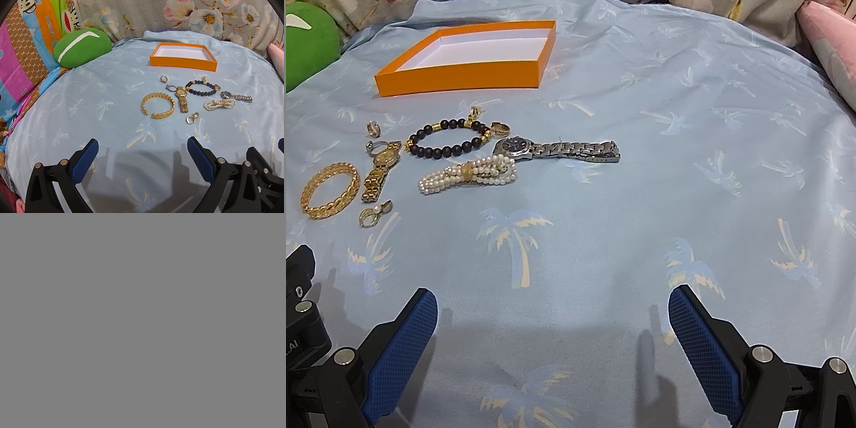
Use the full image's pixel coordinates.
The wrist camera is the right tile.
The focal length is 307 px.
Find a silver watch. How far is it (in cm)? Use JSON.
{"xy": [559, 148], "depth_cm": 22.2}
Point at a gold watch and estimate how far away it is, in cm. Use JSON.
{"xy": [381, 169], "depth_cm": 21.1}
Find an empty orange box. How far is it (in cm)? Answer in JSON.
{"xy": [458, 81], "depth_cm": 30.1}
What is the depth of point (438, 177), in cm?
20.2
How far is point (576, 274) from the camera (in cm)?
15.3
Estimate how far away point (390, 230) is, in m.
0.17
